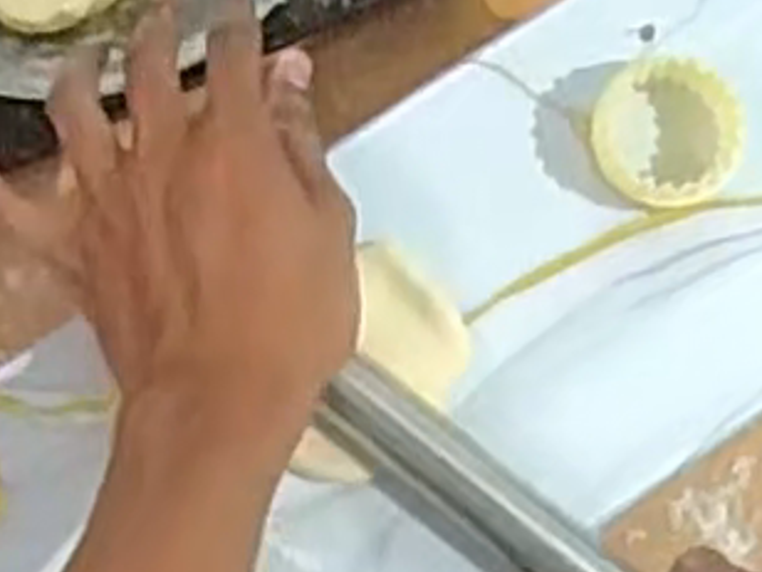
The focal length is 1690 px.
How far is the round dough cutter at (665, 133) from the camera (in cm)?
57.6
